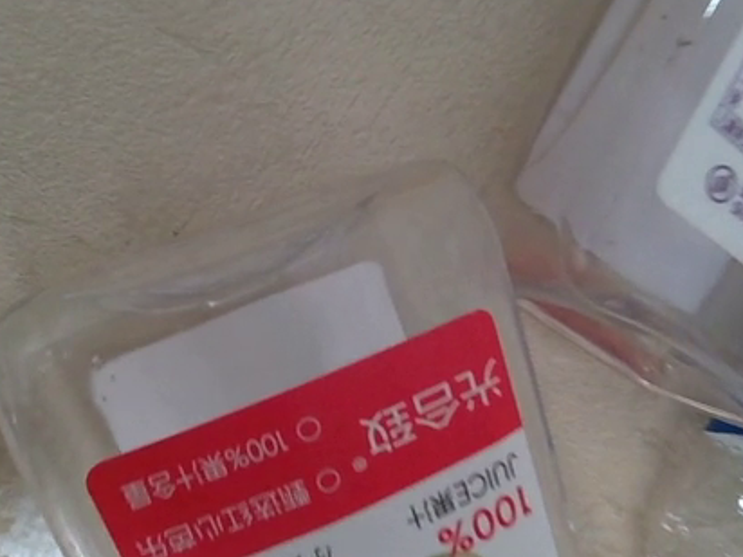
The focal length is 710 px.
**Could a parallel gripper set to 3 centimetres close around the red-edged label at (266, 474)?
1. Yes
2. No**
1

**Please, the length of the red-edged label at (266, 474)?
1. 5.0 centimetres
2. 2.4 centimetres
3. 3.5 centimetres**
1

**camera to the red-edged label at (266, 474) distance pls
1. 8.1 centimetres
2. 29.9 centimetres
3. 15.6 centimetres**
1

